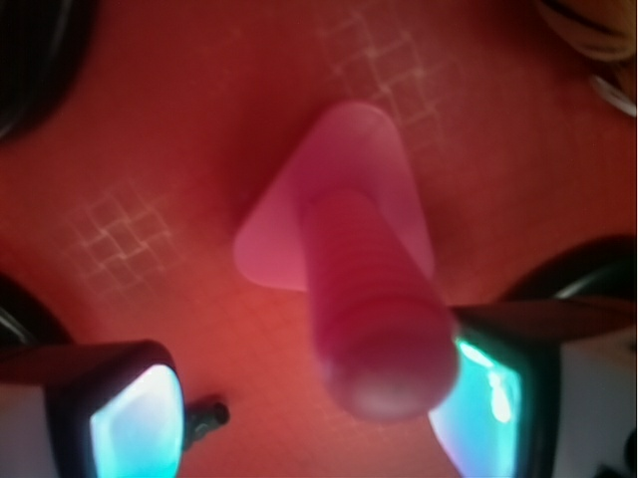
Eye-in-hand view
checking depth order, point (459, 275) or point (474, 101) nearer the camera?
Point (474, 101)
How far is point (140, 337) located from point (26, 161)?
6 cm
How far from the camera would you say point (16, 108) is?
7 cm
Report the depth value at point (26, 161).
8 cm
